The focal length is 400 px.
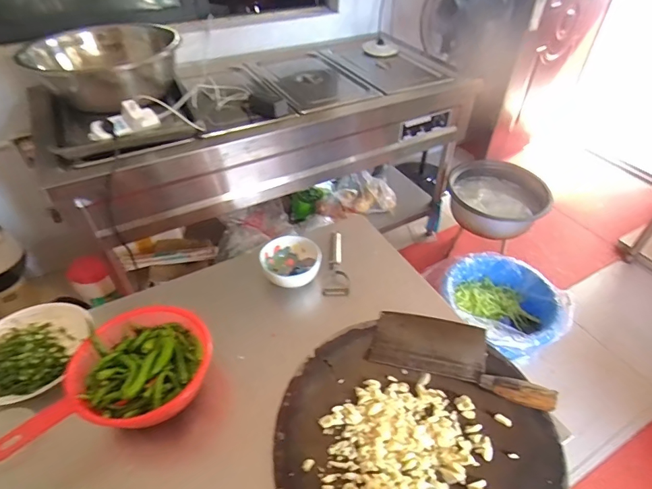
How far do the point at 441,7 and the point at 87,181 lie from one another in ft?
4.817

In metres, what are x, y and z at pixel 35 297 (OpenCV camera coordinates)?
(-1.111, 0.205, 1.590)

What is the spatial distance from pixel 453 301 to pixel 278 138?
1237 mm

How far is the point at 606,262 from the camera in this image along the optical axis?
2.061 metres

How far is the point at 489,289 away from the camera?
147.1cm

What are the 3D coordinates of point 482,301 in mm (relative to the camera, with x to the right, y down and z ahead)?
(560, 203, 1393)

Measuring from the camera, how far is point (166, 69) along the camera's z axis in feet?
4.248

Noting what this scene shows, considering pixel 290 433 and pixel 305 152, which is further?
pixel 305 152

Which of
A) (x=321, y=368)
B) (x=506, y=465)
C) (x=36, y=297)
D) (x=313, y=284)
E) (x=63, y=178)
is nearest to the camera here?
(x=506, y=465)

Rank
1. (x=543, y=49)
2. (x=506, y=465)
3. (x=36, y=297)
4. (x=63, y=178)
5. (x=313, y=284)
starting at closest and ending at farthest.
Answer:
(x=506, y=465)
(x=313, y=284)
(x=63, y=178)
(x=36, y=297)
(x=543, y=49)

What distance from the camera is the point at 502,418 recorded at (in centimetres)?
53.9

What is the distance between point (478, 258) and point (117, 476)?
1269mm

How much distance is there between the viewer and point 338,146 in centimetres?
204.6

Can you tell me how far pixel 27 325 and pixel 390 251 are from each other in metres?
0.669

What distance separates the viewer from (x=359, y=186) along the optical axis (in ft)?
6.160

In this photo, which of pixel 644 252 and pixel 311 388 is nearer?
pixel 311 388

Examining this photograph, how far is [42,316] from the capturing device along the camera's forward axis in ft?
2.375

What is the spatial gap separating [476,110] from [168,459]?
231.1cm

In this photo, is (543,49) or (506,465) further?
(543,49)

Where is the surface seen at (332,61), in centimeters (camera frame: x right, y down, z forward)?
(3.2, -75.9, 169.3)

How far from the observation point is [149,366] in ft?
1.897

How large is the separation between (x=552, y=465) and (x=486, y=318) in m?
0.813

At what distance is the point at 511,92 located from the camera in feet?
7.199
